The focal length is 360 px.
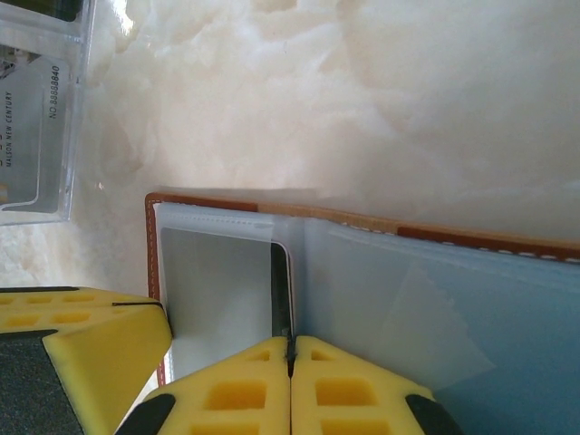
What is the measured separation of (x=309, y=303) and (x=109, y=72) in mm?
122

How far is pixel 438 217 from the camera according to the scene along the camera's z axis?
0.237 feet

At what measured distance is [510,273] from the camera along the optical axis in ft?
0.213

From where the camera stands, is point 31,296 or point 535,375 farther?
point 31,296

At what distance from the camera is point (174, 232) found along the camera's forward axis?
0.132 meters

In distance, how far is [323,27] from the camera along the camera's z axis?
0.080 meters

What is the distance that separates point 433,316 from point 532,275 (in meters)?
0.021

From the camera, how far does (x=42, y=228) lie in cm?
23.1

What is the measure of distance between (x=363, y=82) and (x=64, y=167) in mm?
170

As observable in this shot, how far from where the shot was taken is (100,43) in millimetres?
143

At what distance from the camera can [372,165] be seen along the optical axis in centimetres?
7.9

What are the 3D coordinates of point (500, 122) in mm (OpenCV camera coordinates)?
(37, -17, 62)

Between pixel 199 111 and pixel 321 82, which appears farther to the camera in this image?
pixel 199 111

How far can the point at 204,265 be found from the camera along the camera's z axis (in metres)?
0.124

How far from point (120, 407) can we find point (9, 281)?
0.954ft

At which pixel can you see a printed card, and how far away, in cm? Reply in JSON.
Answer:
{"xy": [36, 109], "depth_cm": 16.2}

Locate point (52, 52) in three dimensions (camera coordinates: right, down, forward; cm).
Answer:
(-10.2, -7.2, 15.0)

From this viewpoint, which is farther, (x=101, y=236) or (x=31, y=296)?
(x=101, y=236)
